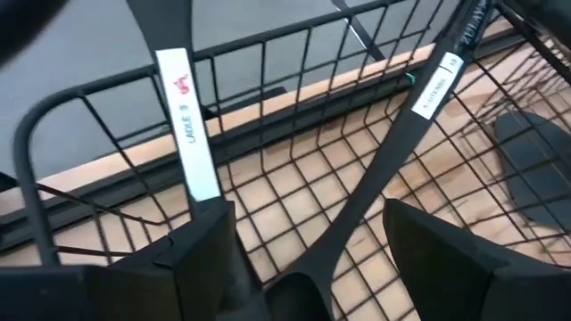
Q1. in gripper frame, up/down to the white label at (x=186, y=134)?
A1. Around 2.3 centimeters up, I think.

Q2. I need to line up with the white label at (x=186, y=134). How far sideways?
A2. From here, 5.6 centimeters to the left.

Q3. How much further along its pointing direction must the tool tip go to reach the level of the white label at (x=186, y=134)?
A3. 3.0 centimeters along the approach axis.

